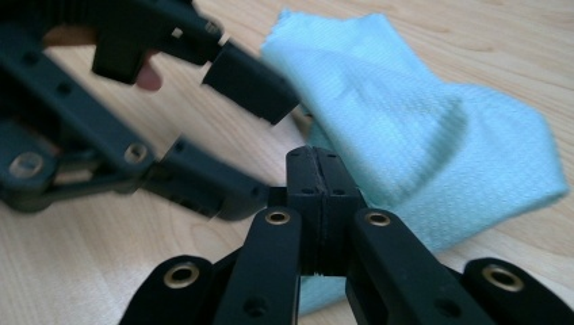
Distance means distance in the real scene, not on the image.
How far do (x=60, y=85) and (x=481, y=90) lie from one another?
0.150 meters

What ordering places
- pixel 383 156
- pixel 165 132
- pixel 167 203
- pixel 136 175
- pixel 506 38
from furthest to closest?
pixel 506 38
pixel 165 132
pixel 167 203
pixel 383 156
pixel 136 175

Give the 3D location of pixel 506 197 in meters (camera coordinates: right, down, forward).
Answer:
(0.078, 0.012, 0.103)

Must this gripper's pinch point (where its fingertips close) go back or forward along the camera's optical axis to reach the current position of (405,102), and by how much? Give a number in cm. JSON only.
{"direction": "forward", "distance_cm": 1.8}

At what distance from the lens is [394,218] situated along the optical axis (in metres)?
0.070

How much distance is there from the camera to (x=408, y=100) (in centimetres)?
13.0

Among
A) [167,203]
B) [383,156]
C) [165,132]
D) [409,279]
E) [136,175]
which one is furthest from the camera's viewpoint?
[165,132]

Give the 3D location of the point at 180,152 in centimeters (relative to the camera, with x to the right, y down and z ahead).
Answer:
(-2.7, -0.3, 7.5)

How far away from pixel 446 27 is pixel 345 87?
12.8 centimetres

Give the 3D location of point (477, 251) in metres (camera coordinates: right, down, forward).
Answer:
(0.087, 0.040, 0.133)

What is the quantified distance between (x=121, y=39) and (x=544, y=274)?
0.201 metres

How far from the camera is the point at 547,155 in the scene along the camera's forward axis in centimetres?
11.1

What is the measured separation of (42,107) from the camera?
7.9 centimetres

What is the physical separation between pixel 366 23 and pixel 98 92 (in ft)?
0.677

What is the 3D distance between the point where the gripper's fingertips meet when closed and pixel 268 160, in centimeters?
6.0

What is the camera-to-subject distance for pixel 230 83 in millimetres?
132

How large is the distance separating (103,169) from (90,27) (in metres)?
0.065

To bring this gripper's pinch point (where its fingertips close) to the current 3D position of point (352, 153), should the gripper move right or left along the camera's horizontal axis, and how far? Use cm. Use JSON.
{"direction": "right", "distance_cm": 2.0}

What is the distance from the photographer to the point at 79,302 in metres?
0.134

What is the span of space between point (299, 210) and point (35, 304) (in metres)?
0.143

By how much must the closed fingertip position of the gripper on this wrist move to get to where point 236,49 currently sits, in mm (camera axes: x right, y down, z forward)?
(-30, -55, 13)

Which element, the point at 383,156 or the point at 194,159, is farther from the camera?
the point at 383,156

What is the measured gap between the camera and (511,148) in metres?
0.113

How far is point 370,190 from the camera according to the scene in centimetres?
11.8

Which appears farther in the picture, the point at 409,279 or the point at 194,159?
the point at 194,159

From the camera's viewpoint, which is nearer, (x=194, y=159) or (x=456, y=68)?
(x=194, y=159)

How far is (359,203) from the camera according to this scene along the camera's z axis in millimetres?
77
